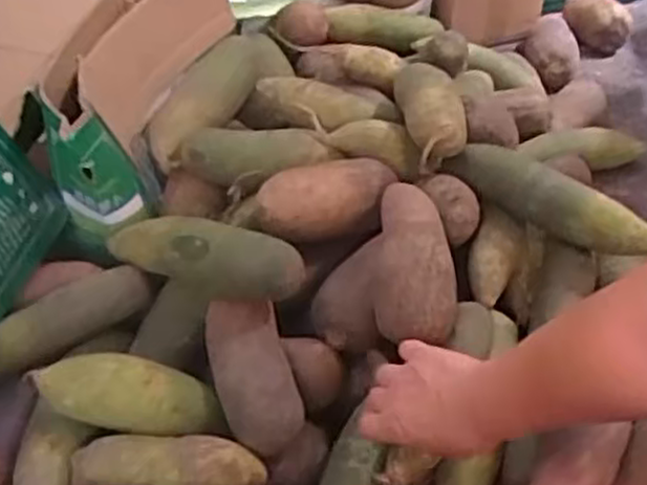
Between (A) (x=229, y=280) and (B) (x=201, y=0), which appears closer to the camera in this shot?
(A) (x=229, y=280)

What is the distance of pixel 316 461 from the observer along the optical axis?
2.242 feet

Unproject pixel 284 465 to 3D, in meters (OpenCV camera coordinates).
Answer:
(-0.032, 0.187, 0.670)

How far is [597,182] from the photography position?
1.08m

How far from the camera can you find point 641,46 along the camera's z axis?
4.567 ft

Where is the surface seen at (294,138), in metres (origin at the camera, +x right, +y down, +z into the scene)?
(-0.029, -0.105, 0.831)

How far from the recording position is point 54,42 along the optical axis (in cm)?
101.3

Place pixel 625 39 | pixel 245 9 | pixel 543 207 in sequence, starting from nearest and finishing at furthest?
pixel 543 207, pixel 245 9, pixel 625 39

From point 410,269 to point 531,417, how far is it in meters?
0.21

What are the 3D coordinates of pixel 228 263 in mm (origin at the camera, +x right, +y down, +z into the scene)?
(-78, 18, 664)

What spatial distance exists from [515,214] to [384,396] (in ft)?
0.85

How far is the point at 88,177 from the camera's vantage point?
731 millimetres

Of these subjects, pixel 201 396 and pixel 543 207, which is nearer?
pixel 201 396

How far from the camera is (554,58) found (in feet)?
4.01

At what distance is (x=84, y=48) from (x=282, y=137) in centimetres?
25.9

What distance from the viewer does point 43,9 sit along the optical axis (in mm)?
1021

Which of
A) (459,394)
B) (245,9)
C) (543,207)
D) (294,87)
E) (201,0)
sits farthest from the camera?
(245,9)

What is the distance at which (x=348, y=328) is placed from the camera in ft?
2.31

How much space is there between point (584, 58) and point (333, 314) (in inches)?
33.87

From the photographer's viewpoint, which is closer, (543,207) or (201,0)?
(543,207)

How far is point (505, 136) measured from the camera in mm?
889

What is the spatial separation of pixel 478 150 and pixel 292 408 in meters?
0.32

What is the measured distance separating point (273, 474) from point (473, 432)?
0.21 metres
